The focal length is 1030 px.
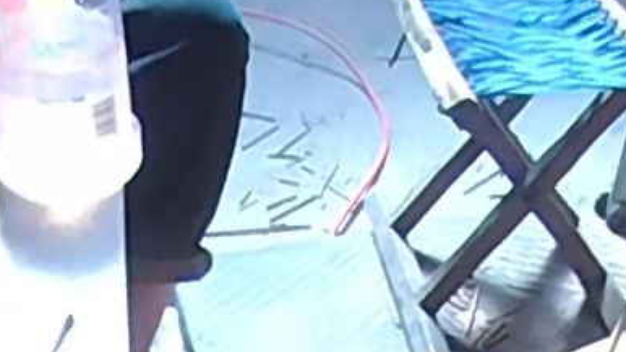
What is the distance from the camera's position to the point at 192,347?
104.3 centimetres

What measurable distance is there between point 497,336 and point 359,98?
757 millimetres

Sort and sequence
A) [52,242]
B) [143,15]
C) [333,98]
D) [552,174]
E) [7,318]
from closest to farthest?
[7,318] → [52,242] → [143,15] → [552,174] → [333,98]

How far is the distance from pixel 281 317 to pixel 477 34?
1.155ft

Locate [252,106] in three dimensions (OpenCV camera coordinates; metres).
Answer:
(-0.094, -0.109, 1.646)

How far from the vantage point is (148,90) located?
90.6cm

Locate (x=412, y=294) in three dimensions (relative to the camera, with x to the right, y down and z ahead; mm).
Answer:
(104, 123, 1063)

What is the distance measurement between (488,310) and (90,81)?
1.853 ft

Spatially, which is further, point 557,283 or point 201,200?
point 557,283

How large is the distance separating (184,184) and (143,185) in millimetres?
36

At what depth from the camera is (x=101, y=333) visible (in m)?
0.573

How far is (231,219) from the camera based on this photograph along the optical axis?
143.4cm

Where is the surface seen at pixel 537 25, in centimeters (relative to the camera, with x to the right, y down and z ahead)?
(23.4, -15.8, 106.4)

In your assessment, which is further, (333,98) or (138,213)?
(333,98)

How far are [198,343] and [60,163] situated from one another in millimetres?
406

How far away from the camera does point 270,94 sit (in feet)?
5.546

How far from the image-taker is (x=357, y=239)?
1229 mm

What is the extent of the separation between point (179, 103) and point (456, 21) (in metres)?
0.316

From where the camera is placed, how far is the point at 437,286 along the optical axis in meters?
1.031

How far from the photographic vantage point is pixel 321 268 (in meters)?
1.147

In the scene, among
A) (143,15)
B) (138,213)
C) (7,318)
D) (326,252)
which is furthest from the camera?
(326,252)

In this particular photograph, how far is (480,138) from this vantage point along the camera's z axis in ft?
3.380

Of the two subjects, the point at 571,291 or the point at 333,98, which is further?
the point at 333,98
